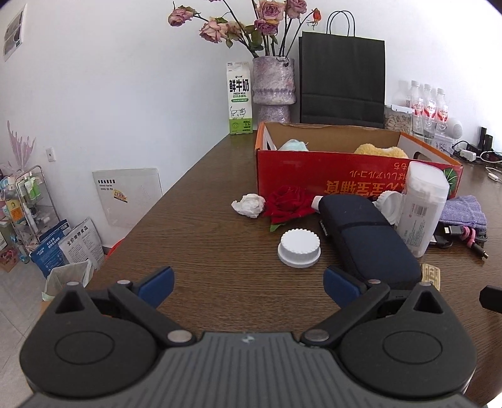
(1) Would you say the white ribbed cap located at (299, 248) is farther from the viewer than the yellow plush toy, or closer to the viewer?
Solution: closer
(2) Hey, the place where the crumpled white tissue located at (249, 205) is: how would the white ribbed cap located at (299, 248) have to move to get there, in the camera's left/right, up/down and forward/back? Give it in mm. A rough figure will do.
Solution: 43 mm left, 40 mm up and 72 mm forward
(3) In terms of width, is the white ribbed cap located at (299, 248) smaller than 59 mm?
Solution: yes
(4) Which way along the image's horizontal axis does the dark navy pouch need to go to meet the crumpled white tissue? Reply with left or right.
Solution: left
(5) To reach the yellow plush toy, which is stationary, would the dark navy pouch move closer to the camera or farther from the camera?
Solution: farther
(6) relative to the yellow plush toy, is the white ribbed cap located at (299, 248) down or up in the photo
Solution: down
